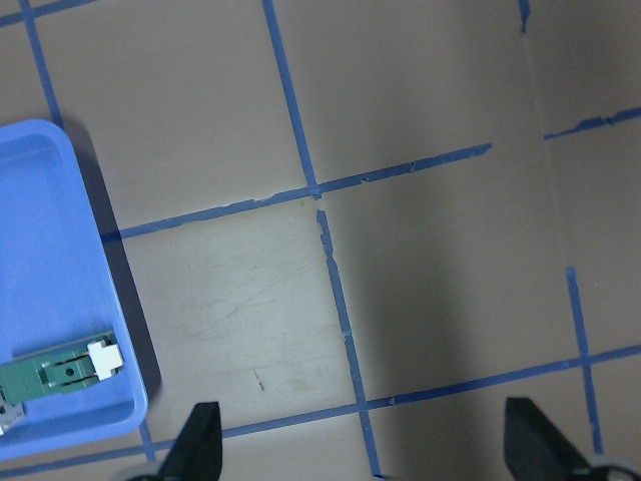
In camera coordinates, the spot at column 469, row 206 has a depth of 47.9 centimeters.
The image puts the spot at column 254, row 438 at a depth of 51.3 centimeters.
The depth of the spot at column 462, row 463 is 51.1 centimeters.
From where the picture was taken, the spot at column 167, row 195 is about 48.5 centimeters away.
The direct distance between the spot at column 167, row 195 and the spot at column 438, row 158 works out to 28.2 centimeters.
The spot at column 584, row 30 sits 45.7 centimeters from the camera.
In this image, the depth of the spot at column 438, row 158 is roughly 47.4 centimeters.
